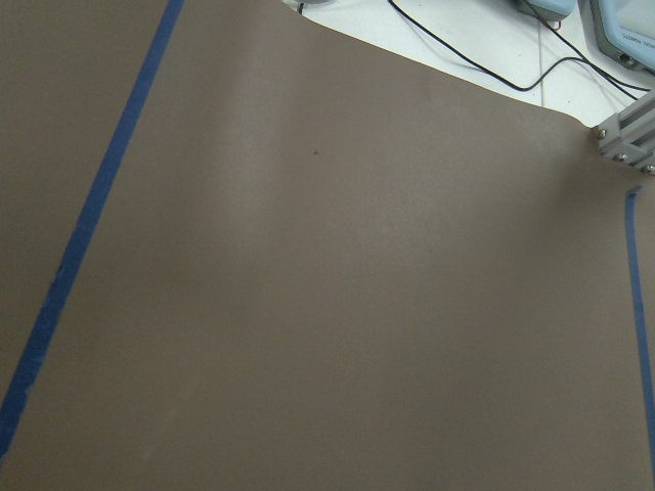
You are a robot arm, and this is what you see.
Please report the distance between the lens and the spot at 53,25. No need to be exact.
301 mm.
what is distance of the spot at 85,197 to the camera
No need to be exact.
269 mm.
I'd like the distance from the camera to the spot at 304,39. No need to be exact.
364 mm.
